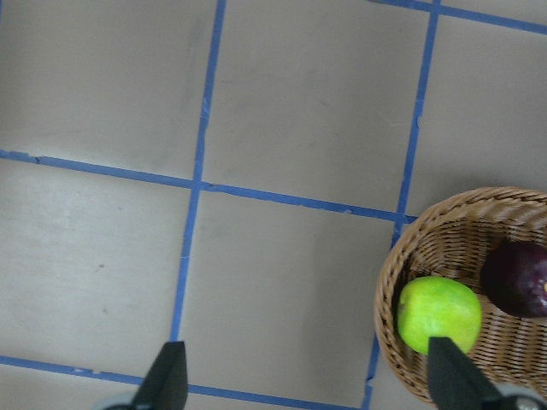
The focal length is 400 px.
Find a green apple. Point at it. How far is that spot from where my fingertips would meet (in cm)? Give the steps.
Where the fingertips would meet: at (304, 348), depth ≈ 16.0 cm
Green apple: at (438, 307), depth ≈ 39.0 cm
Ahead = object depth - fingertip depth = 39.0 - 16.0 = 23.0 cm
Right of the fingertips ≈ 14.8 cm
Down from the fingertips ≈ 4.3 cm
Distance = √(ahead² + right² + down²) = √(23.0² + 14.8² + 4.3²) = 27.7 cm
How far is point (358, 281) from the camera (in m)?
0.47
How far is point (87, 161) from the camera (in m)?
0.45
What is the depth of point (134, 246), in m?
0.46
